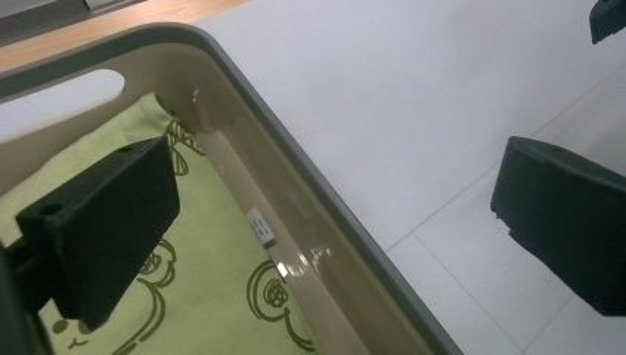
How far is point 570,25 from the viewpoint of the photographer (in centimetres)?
35.9

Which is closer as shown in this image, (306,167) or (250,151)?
(306,167)

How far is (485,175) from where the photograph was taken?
25.0 centimetres

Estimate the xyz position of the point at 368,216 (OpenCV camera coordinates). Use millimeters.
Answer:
(39, 28, 227)

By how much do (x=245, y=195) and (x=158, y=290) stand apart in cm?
8.4

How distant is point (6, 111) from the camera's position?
264mm

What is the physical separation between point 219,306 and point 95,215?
120 mm

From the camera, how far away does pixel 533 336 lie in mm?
191

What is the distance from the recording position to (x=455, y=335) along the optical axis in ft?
0.623

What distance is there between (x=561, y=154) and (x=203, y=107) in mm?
217

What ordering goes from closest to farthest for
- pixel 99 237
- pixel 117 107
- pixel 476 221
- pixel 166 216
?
pixel 99 237 < pixel 166 216 < pixel 117 107 < pixel 476 221

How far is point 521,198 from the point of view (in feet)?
0.257

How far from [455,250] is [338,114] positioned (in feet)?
0.459

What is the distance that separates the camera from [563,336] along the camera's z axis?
0.630 ft

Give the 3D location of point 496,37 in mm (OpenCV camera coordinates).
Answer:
(197, -150, 341)

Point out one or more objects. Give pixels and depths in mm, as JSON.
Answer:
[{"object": "cloth", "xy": [222, 250], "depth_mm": 178}]

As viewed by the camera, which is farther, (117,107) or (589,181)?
(117,107)

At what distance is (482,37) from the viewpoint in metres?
0.340
